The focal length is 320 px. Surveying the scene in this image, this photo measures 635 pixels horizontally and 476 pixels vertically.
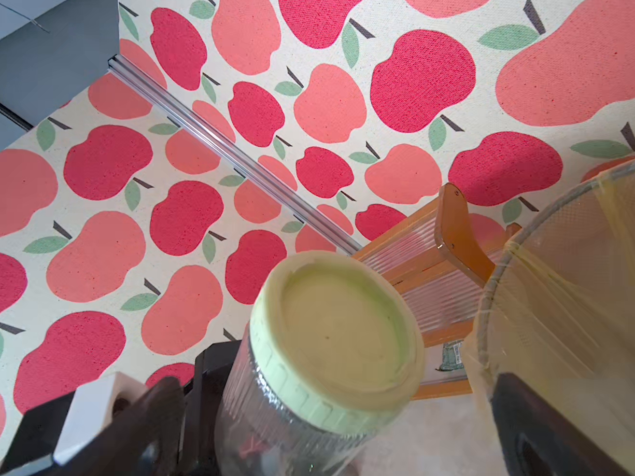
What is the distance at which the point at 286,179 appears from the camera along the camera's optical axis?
0.879m

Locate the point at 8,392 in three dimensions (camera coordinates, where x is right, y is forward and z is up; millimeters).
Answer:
(-548, 629, -252)

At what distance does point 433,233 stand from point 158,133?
2.427 ft

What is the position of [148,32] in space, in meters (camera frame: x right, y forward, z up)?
(-0.373, 0.701, 0.425)

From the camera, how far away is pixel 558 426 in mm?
73

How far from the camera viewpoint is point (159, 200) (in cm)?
79.6

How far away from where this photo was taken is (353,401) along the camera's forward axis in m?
0.119

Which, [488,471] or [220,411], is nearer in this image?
[220,411]

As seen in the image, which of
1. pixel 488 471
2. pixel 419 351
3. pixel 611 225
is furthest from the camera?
pixel 488 471

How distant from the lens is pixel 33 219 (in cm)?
68.4

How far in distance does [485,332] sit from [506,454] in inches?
8.77

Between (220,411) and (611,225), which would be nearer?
(220,411)

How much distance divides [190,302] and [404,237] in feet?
1.795

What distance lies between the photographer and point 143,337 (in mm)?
729

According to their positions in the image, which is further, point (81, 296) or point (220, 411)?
point (81, 296)

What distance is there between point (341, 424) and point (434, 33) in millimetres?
475

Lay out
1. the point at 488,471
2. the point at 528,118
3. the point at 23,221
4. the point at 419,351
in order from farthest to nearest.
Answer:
the point at 23,221
the point at 488,471
the point at 528,118
the point at 419,351

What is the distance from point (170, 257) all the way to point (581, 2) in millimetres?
833

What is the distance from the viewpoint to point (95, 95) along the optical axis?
2.561 ft

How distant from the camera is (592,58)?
360 mm

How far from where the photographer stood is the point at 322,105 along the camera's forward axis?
627 millimetres

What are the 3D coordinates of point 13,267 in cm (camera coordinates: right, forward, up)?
(-58.2, 65.8, -5.0)

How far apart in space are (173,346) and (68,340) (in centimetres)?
18.8
